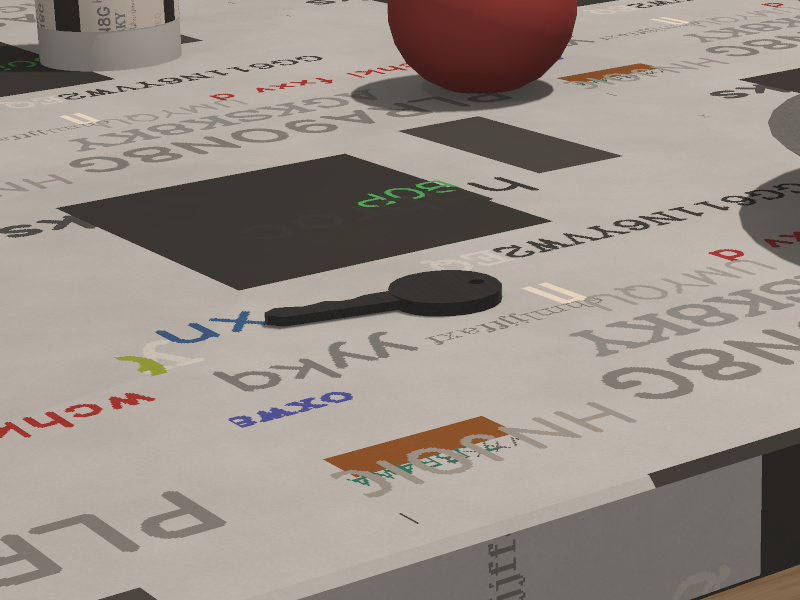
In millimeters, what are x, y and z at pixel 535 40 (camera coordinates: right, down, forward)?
(45, -87, 734)

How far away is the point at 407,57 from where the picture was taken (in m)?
0.751

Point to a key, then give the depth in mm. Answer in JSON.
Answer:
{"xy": [405, 298], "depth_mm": 525}

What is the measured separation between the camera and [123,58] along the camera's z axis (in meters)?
0.824

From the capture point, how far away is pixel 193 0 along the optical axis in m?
0.973

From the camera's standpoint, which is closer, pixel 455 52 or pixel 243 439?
pixel 243 439

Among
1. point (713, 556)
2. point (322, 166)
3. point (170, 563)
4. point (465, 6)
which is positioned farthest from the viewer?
point (465, 6)

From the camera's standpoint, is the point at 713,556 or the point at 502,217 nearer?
the point at 713,556

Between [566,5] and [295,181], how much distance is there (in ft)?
0.462

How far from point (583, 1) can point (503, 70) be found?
208 mm

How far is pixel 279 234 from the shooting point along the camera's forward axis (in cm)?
59.6

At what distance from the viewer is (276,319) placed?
1.695 ft

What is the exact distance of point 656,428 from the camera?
0.445 meters

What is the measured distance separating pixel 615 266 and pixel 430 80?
0.213m

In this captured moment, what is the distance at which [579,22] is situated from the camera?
2.913 feet

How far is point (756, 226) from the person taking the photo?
58.7 centimetres

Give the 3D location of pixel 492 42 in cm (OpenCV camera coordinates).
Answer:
(3.1, -8.6, 73.0)

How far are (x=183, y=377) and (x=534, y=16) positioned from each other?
28.5 cm
